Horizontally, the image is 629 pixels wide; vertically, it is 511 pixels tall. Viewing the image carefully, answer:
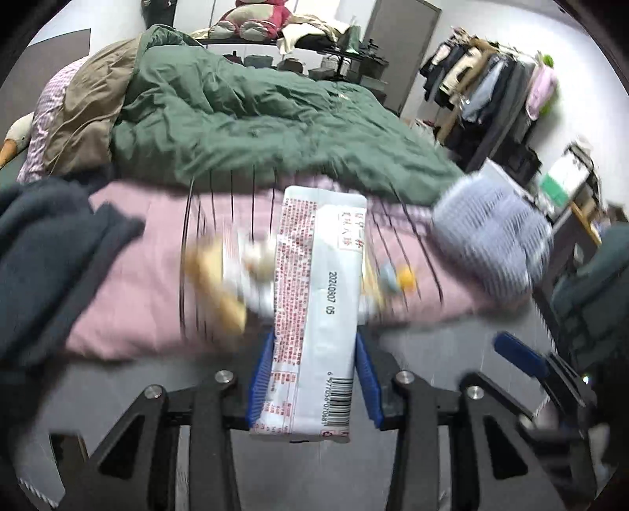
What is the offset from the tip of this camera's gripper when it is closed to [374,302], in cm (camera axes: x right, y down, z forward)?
(7.3, 1.3, 14.6)

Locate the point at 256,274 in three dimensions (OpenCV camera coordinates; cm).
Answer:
(-6.3, 1.3, 26.2)

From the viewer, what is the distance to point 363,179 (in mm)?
493

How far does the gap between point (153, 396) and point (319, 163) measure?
0.498 metres

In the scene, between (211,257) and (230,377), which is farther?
(211,257)

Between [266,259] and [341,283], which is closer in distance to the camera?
[341,283]

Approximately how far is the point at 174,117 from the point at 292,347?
54.2cm

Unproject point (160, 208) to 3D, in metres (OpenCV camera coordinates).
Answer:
(-0.291, -0.101, 0.387)

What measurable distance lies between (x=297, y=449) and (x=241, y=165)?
0.484m

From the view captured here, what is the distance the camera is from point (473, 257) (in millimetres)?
427

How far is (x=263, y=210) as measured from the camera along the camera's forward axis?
17.59 inches

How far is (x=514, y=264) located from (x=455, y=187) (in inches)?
9.25

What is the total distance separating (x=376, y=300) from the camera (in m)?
0.280

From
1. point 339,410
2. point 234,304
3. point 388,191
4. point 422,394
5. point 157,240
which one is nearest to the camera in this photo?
point 422,394

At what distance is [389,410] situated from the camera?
2.50 inches

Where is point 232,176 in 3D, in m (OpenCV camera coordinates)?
(-0.159, -0.169, 0.441)

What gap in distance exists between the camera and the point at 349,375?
10.7 cm

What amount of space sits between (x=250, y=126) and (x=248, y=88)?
0.154 meters

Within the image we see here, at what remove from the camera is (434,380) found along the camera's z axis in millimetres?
331

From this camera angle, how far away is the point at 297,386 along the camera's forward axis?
105 millimetres

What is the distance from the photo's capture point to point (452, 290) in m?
0.417

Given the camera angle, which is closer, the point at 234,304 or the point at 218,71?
the point at 234,304

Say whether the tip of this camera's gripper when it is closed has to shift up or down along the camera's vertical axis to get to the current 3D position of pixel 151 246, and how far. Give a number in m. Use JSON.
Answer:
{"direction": "up", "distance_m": 0.059}

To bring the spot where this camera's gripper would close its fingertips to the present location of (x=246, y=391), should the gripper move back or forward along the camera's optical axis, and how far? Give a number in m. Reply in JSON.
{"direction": "back", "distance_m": 0.060}

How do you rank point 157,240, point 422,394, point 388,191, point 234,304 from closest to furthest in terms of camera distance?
point 422,394
point 234,304
point 157,240
point 388,191

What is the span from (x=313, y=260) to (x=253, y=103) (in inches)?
25.05

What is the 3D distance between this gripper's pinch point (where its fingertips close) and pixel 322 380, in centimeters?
3.3
